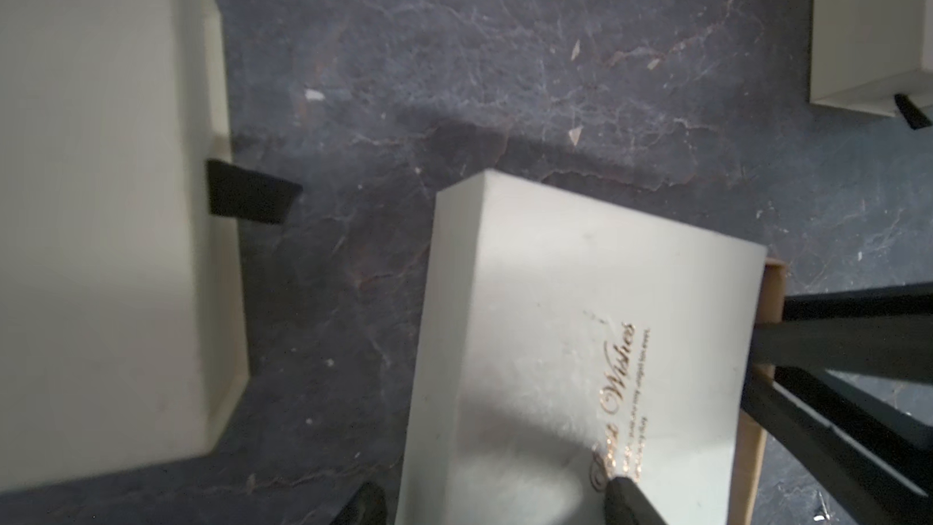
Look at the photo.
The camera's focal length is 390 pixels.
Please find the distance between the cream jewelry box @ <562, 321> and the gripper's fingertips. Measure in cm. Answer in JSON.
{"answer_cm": 4.7}
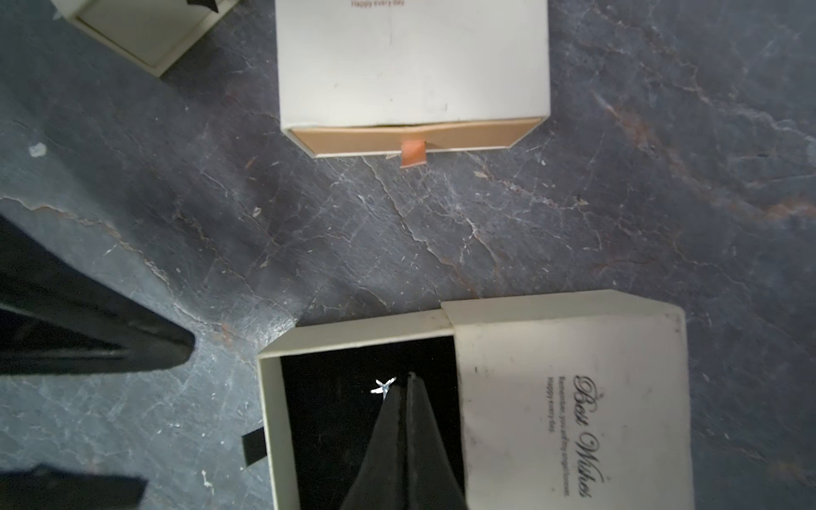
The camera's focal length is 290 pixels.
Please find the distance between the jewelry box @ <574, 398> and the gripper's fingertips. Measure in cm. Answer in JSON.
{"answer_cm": 5.9}
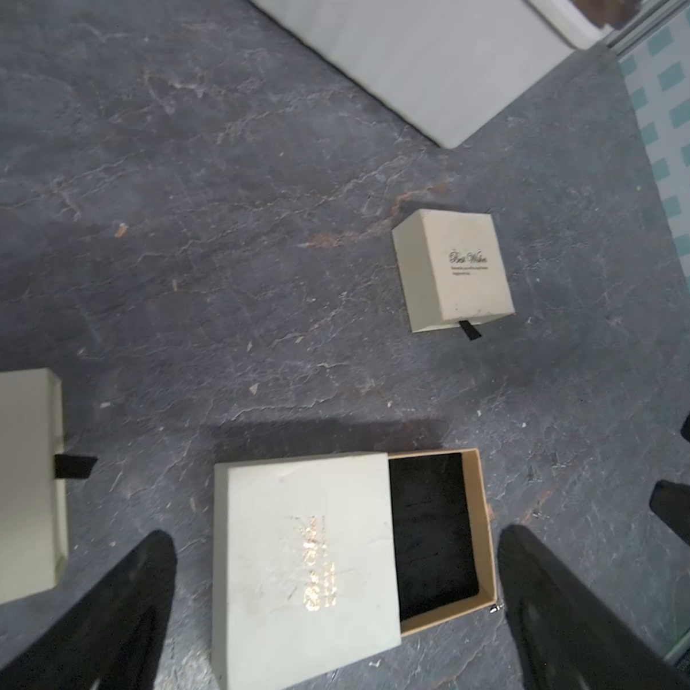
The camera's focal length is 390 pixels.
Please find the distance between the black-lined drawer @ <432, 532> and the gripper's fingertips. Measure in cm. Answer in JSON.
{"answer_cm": 17.6}
